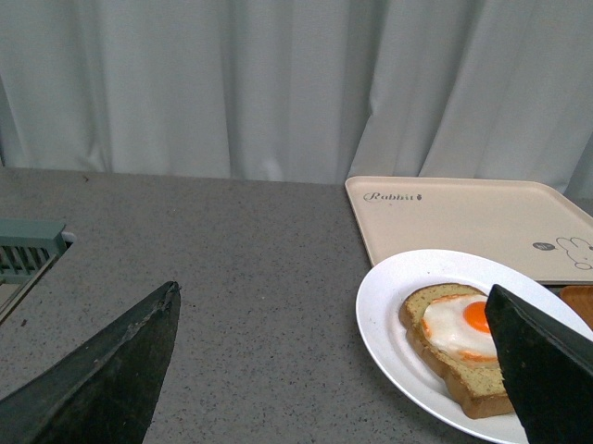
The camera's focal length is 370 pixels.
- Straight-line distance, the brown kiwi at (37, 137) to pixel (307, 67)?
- I don't see any brown kiwi in this image.
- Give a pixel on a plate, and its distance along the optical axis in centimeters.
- (389, 315), 38.1 cm
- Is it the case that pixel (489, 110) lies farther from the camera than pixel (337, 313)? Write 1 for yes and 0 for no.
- 1
